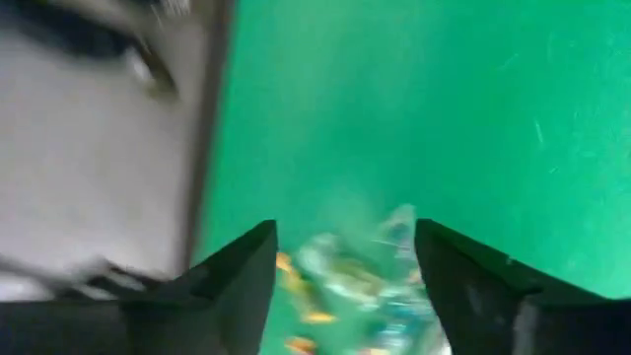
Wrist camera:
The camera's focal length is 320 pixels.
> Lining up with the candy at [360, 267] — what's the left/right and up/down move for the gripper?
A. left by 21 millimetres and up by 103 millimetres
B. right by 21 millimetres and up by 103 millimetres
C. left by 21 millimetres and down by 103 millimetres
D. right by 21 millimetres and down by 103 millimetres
D
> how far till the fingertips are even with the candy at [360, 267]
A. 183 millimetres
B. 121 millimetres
B
